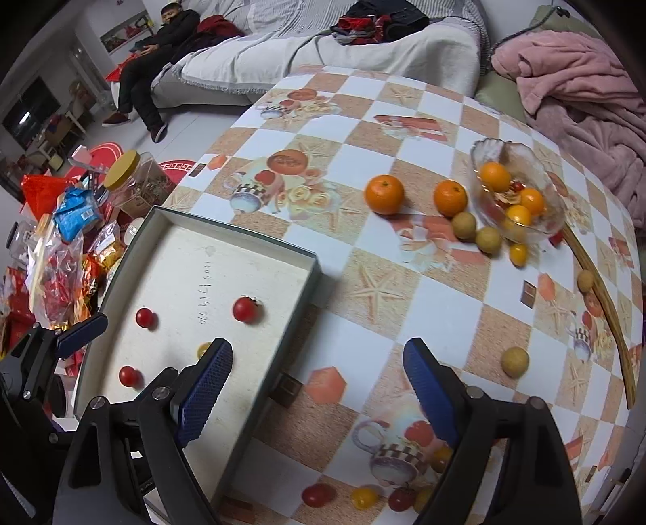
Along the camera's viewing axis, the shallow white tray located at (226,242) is 23.9 cm out.
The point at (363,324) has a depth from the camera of 19.6 cm.
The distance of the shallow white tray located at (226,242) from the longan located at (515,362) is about 29.1 cm.
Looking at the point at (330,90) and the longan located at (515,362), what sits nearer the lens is the longan located at (515,362).
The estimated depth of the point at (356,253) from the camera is 22.0 cm.
